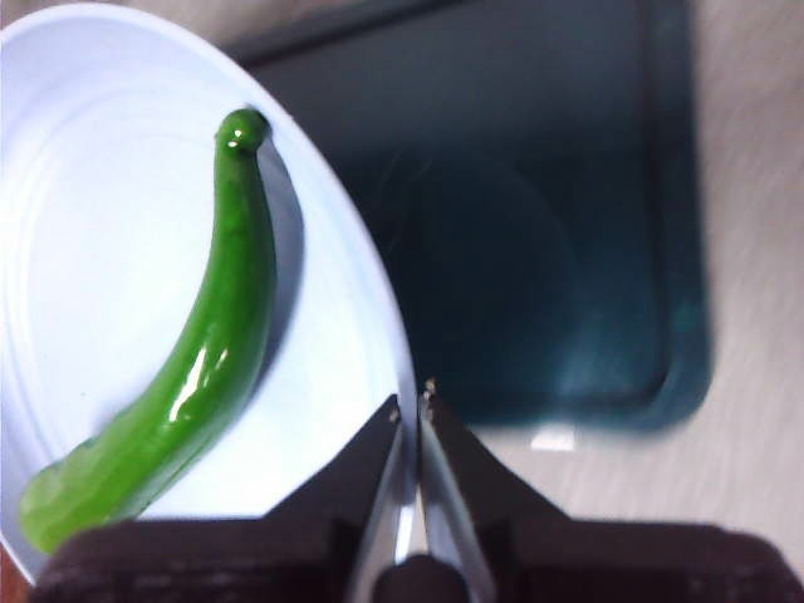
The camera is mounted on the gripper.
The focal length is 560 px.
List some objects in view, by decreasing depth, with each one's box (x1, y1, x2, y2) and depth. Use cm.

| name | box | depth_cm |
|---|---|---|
| dark green tray | [227, 0, 710, 430] | 19.8 |
| green toy pepper | [20, 109, 276, 551] | 14.8 |

